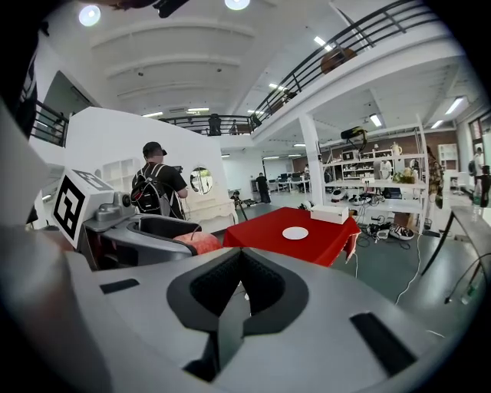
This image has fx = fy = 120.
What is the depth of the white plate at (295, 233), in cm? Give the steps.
Actual span ≈ 15.5 cm
Edges: (282, 233), (308, 233)
Span in pixels = 308 - 282 = 26 px
Depth = focal length × actual span / span in pixels = 120 × 15.5 / 26 = 71.5 cm
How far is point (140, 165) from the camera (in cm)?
175.8
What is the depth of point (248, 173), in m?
5.539
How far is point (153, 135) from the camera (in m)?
1.833
